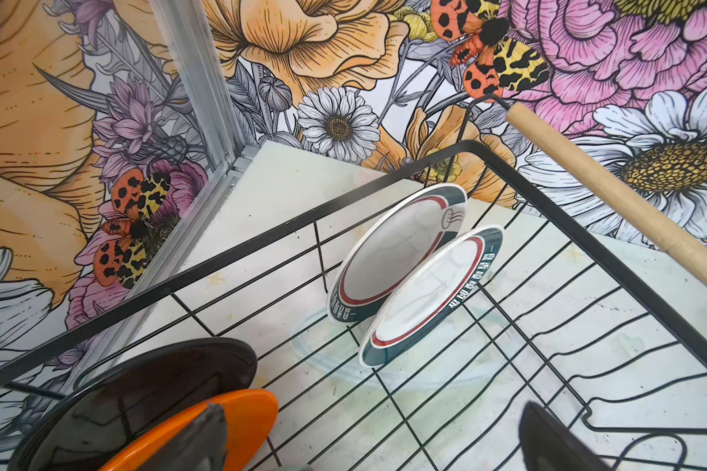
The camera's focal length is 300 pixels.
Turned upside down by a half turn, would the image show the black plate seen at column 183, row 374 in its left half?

no

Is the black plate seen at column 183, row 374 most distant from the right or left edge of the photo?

right

